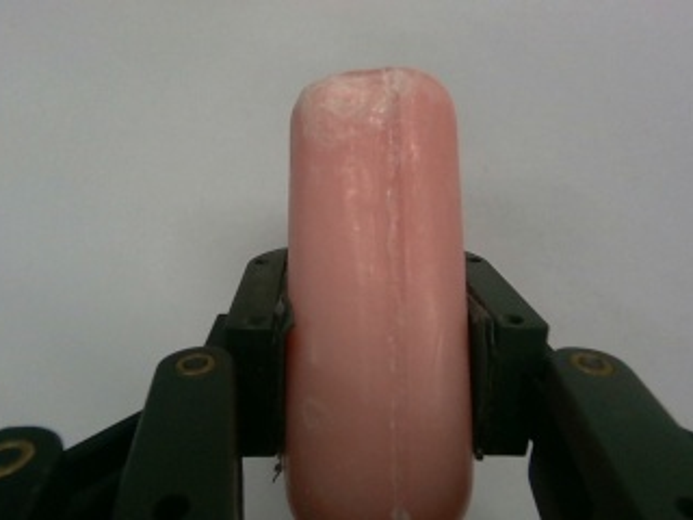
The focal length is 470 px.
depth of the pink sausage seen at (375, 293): 0.075 metres
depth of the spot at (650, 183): 0.161 metres
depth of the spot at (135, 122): 0.179 metres
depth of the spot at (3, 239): 0.166 metres
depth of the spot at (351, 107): 0.078 metres
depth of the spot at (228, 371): 0.068 metres
